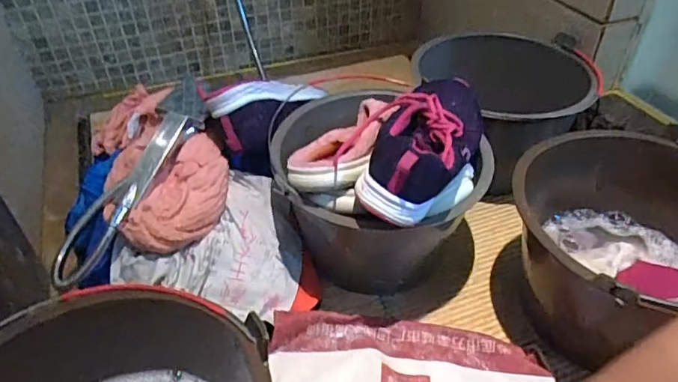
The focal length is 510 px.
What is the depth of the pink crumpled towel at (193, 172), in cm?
70.8
